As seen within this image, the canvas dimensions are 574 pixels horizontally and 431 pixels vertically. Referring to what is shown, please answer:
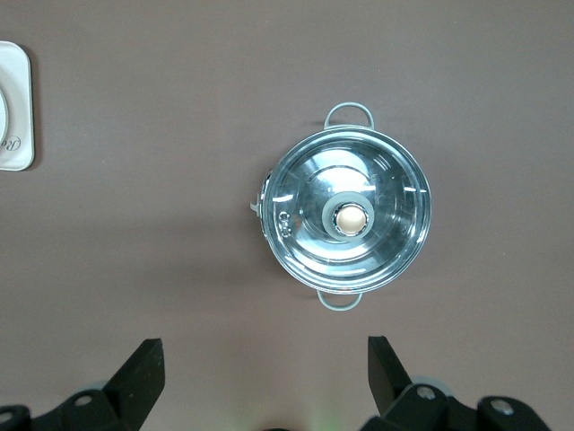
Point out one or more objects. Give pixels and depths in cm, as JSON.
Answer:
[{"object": "lidded pot", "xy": [345, 220], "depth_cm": 44.4}]

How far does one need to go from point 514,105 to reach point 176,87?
586mm

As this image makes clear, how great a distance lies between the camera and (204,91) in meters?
0.606

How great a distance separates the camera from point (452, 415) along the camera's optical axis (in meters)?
0.098

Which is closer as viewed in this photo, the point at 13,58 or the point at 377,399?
the point at 377,399

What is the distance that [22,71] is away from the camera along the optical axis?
60.7 centimetres

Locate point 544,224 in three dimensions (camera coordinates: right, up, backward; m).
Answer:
(0.458, -0.013, -0.617)

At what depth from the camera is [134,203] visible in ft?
2.098

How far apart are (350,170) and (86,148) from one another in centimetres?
47.6

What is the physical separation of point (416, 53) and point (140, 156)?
0.516 meters

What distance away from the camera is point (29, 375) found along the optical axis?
0.698m

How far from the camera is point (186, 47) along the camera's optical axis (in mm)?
596

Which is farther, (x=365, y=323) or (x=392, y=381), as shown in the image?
(x=365, y=323)

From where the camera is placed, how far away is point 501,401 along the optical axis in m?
0.095

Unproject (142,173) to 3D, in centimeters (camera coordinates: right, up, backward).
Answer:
(-26.9, 7.9, -63.1)

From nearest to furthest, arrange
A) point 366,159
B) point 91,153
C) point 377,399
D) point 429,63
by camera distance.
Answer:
point 377,399
point 366,159
point 429,63
point 91,153

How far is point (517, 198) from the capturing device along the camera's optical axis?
2.009 feet

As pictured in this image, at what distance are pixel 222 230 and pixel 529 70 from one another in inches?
23.50
